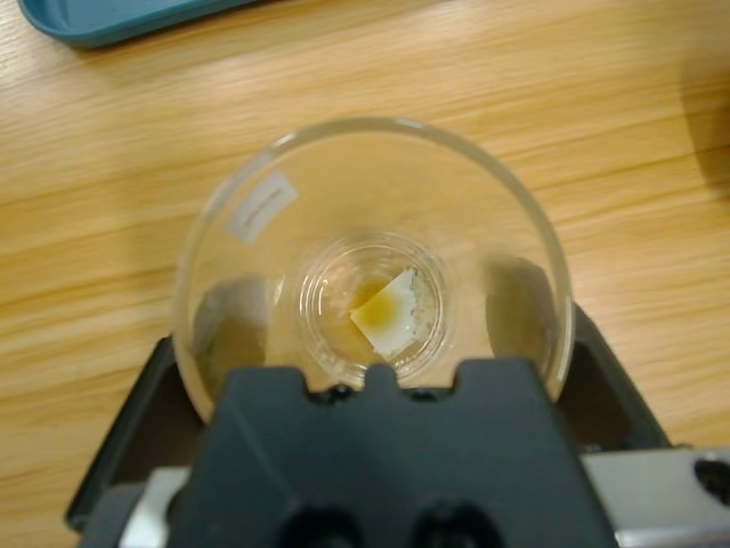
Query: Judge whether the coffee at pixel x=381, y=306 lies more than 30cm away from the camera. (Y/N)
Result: N
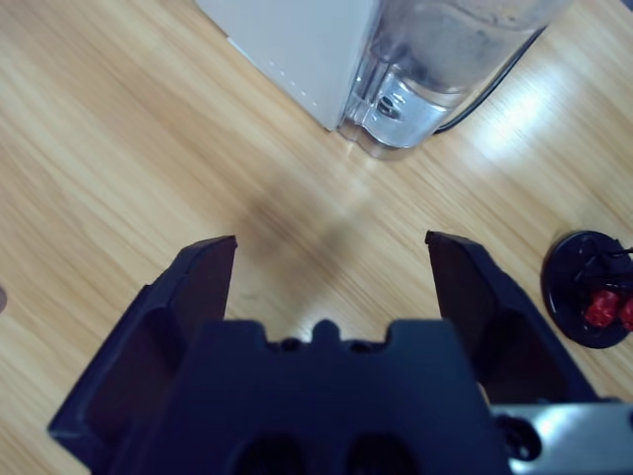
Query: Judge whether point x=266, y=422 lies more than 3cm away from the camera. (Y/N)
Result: Y
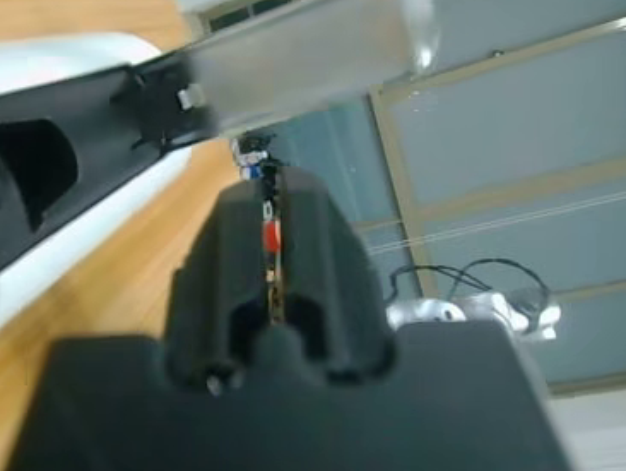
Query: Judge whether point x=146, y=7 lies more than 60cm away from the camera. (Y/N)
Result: Y
